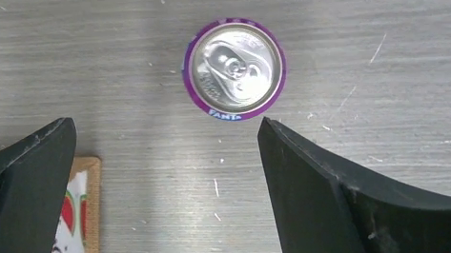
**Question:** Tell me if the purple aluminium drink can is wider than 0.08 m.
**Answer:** no

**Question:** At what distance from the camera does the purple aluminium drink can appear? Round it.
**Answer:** 0.22 m

